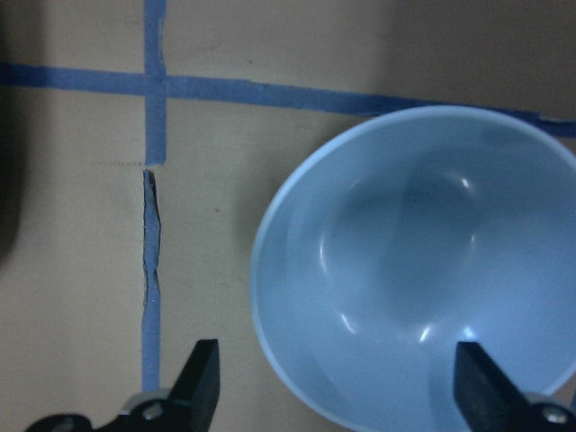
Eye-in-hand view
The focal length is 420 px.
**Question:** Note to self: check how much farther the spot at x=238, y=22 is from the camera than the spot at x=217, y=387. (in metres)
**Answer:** 0.045 m more distance.

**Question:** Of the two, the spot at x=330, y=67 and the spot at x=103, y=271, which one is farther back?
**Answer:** The spot at x=103, y=271 is more distant.

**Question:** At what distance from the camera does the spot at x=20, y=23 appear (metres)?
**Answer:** It's about 0.191 m away.

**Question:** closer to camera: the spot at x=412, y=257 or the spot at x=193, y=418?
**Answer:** Going with the spot at x=193, y=418.

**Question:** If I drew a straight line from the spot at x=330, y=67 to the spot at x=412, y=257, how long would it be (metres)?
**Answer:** Roughly 0.098 m.

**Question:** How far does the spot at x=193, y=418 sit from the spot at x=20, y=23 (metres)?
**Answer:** Straight line: 0.191 m.

